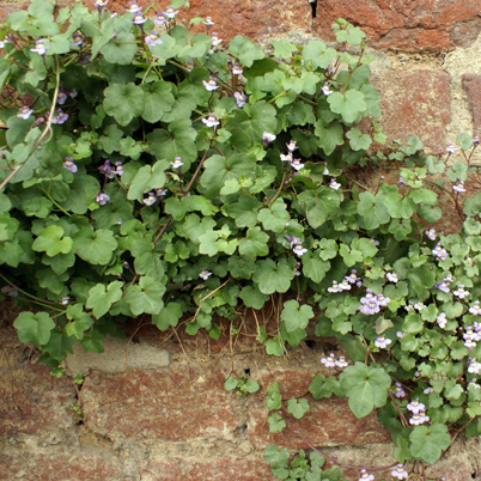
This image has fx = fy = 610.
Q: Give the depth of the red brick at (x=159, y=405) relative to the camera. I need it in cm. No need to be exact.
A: Approximately 86cm.
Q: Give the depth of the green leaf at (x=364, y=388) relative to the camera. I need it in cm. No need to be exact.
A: Approximately 77cm.
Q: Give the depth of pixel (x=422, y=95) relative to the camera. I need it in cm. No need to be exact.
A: Approximately 82cm.
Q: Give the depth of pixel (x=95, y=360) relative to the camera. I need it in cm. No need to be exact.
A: Approximately 85cm.
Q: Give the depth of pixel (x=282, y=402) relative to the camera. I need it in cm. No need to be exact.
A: Approximately 86cm.
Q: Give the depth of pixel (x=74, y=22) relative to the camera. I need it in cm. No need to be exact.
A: Approximately 69cm.
